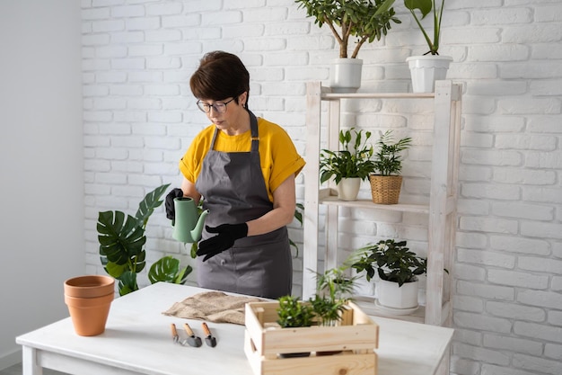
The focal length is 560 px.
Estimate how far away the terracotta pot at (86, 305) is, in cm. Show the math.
Edge pixels: (89, 275), (89, 336)
Actual span ≈ 16.8 cm
Span in pixels = 336 - 275 = 61 px
Depth = focal length × actual span / span in pixels = 560 × 16.8 / 61 = 154.2 cm
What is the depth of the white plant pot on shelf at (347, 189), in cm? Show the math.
Edge pixels: (336, 185), (360, 185)
Actual span ≈ 11.5 cm
Span in pixels = 360 - 336 = 24 px
Depth = focal length × actual span / span in pixels = 560 × 11.5 / 24 = 268.3 cm
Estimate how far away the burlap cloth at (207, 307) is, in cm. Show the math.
Edge pixels: (163, 313), (264, 300)
Actual span ≈ 31.9 cm
Span in pixels = √((264 - 163)² + (313 - 300)²) = 102 px
Depth = focal length × actual span / span in pixels = 560 × 31.9 / 102 = 175.1 cm
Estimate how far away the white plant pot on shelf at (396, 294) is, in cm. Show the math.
Edge pixels: (375, 294), (418, 294)
Actual span ≈ 19.5 cm
Span in pixels = 418 - 375 = 43 px
Depth = focal length × actual span / span in pixels = 560 × 19.5 / 43 = 254.0 cm
